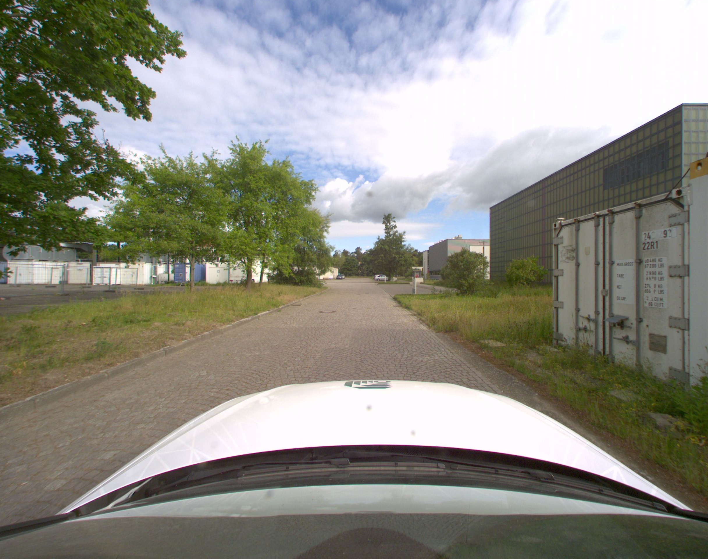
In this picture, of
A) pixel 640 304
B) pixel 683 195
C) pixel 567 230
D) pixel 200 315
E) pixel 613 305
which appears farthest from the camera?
pixel 200 315

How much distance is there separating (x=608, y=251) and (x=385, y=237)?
5126 cm

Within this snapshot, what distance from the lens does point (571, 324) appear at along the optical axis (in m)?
5.18

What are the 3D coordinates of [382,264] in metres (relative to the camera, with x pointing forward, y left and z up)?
(54.93, -5.71, 2.87)

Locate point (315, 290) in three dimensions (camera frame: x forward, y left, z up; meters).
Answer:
(25.64, 3.49, -0.93)

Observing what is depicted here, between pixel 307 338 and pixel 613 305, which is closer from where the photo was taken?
pixel 613 305

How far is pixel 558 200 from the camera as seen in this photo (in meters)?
23.8

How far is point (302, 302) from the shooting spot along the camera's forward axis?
17.3 m

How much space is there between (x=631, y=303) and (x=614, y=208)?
1.45 metres

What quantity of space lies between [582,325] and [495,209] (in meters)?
35.1

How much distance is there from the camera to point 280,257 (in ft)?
63.8

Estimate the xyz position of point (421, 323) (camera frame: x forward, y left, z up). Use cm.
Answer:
(915, -222, -141)

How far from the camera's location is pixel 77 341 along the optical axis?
19.1ft

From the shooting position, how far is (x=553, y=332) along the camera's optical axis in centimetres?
567

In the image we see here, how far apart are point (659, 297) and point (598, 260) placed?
114 cm

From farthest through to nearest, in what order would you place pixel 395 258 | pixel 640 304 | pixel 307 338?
pixel 395 258, pixel 307 338, pixel 640 304

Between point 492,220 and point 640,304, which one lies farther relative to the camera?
point 492,220

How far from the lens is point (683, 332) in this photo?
3265 mm

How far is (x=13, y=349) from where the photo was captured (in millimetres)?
5218

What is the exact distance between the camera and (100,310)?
1006cm

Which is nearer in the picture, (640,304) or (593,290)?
(640,304)

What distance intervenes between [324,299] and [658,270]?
16618 millimetres

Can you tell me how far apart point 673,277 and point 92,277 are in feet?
158
